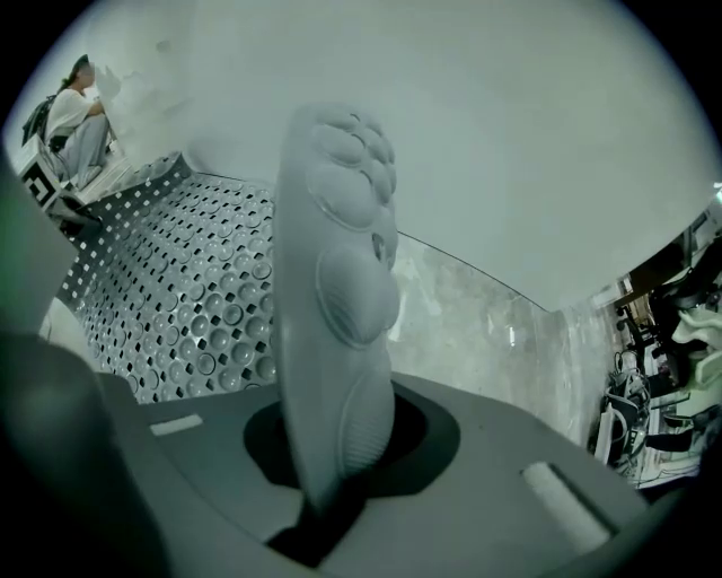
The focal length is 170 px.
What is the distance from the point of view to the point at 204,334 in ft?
0.421
